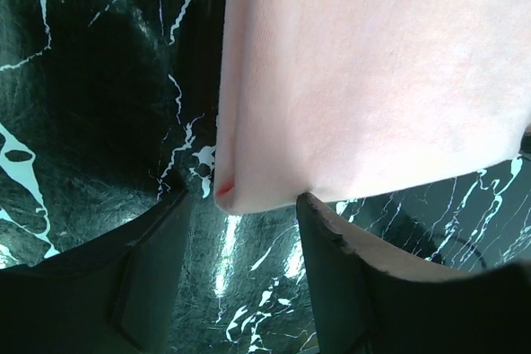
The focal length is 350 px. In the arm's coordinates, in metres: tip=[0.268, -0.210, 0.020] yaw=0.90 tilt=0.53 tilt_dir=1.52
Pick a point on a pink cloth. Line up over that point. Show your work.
Pink cloth: at (376, 58)
Where the gripper would land: (240, 202)
Error right in the image ~ 0.049 m
Error up in the image ~ 0.058 m
Image right, in the arm's axes = (cos(yaw), sin(yaw)) = (cos(0.90), sin(0.90)) = (0.622, 0.783)
Image up, in the arm's axes = (-sin(yaw), cos(yaw)) = (-0.783, 0.622)
Move = error right * image right + error up * image up = 0.049 * (0.622, 0.783) + 0.058 * (-0.783, 0.622) = (-0.015, 0.074) m
Goal = tip + move = (0.268, -0.210) + (-0.015, 0.074) = (0.253, -0.136) m
Length of the move = sqrt((-0.015)**2 + 0.074**2) = 0.076 m
Lined up before the move (within 0.02 m)? 0.076 >= 0.02, so no
